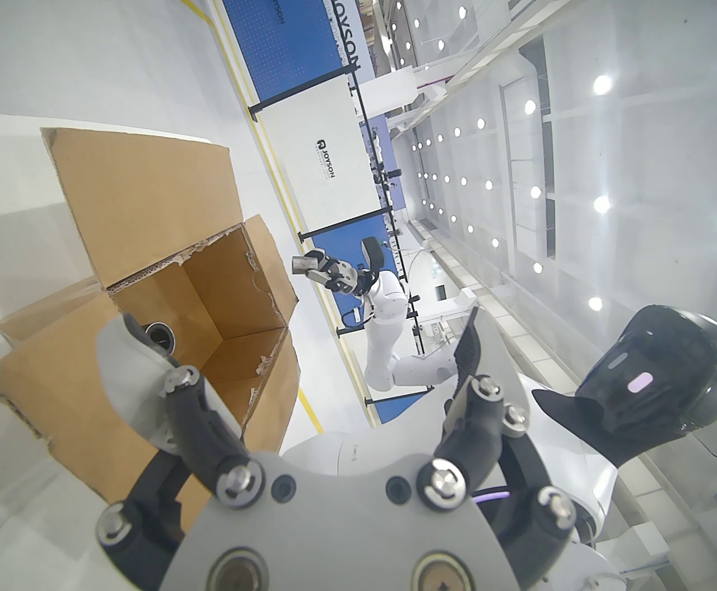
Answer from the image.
Q1. What's the depth to the spot at (204, 338), in m?
A1. 0.53 metres

Q2. Taking depth into account, what's the distance between the blue perforated panel at (291, 44) and the white perforated display panel at (313, 140), in m?
A2. 0.84 metres

Q3. Which is farther out, the spot at (325, 421) or the spot at (393, 14)?
A3. the spot at (393, 14)

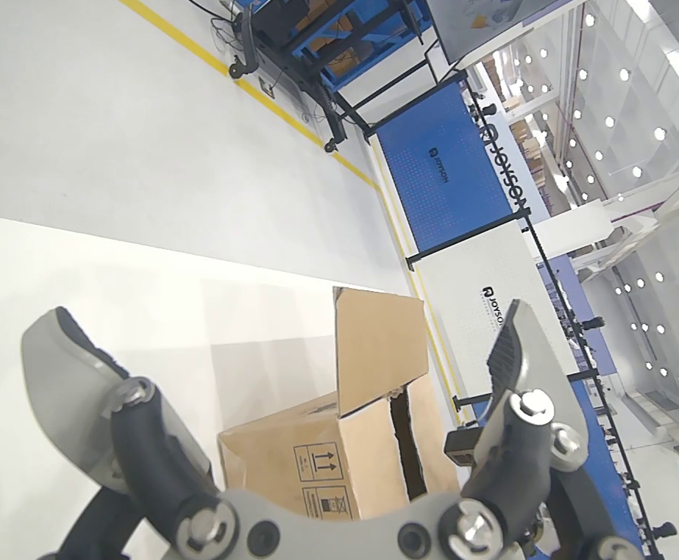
Q4. What's the depth to the box at (325, 441), in m?
A4. 0.31 metres

Q5. Taking depth into account, what's the distance between the spot at (340, 248) and the box at (325, 441), in m?
A5. 2.01 metres

Q6. Which is farther out, the spot at (539, 318) or the spot at (101, 247)?
A6. the spot at (539, 318)

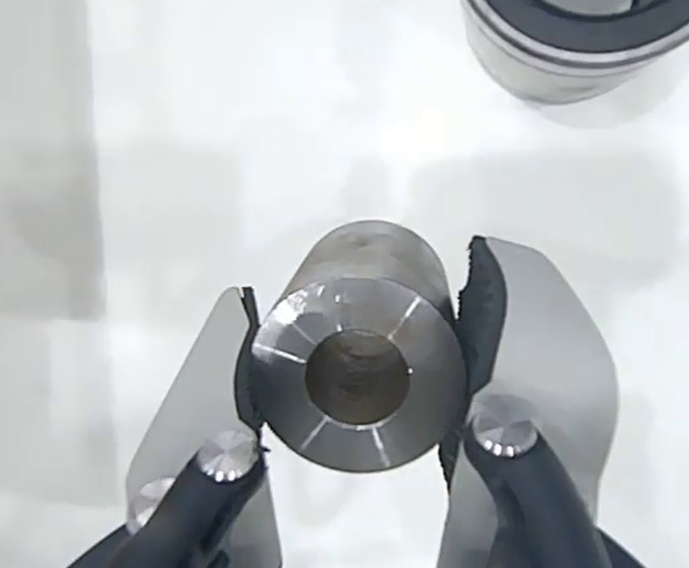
Q7. What's the depth to the spot at (218, 169), in m?
A7. 0.19 metres

Q8. Taking depth into account, what's the distance between the steel cylinder at (358, 375) and the worktop at (218, 21), in m?
A8. 0.13 metres

Q9. Which is farther out, the spot at (503, 230) or the steel cylinder at (358, 375)?
A9. the spot at (503, 230)

